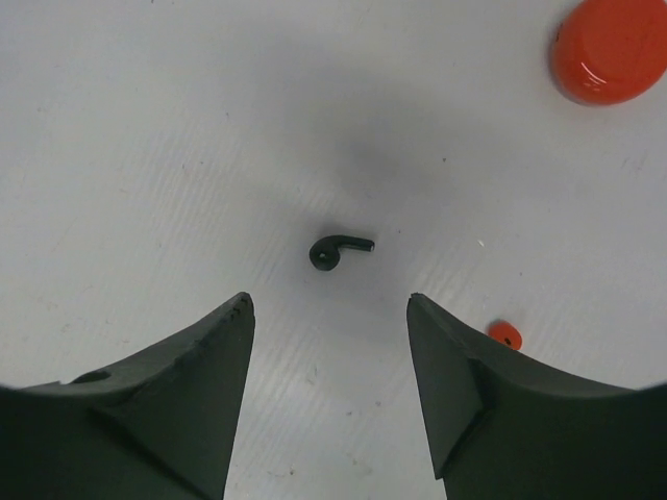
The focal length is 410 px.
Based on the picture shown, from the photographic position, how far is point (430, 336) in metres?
0.113

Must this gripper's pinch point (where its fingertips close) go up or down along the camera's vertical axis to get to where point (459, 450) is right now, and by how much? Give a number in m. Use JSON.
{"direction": "down", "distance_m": 0.026}

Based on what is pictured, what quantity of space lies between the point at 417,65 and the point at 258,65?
0.079 meters

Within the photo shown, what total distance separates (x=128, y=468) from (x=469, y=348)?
0.231 ft

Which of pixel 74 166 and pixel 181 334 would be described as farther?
pixel 74 166

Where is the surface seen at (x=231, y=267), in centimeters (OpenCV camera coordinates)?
(-5.4, 0.8, 21.3)

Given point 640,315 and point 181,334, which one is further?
point 640,315

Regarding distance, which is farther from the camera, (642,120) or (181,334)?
(642,120)

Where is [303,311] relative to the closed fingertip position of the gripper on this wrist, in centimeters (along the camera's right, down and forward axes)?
(-1.5, 1.3, 6.4)

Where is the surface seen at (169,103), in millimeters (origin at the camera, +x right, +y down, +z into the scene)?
(-85, -76, 206)

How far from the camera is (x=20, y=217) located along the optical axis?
0.711 feet

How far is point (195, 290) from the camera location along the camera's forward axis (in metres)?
0.216

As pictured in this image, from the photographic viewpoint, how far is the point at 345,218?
0.680 feet

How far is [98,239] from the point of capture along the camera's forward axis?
21.6cm

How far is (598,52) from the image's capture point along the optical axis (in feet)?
0.580

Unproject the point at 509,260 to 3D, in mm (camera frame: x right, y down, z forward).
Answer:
(88, 4, 205)

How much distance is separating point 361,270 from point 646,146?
0.499 ft

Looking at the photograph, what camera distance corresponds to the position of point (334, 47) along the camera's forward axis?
7.83 inches

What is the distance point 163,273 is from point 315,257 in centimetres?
8.3

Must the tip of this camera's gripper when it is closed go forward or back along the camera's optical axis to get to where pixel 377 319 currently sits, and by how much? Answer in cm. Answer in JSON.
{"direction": "forward", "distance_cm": 6.3}

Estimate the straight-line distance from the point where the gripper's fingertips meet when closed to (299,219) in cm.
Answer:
7.1

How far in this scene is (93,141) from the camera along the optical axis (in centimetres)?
21.0

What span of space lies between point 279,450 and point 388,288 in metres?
0.109

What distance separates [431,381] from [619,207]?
0.509 ft

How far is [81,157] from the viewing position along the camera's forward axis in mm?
211
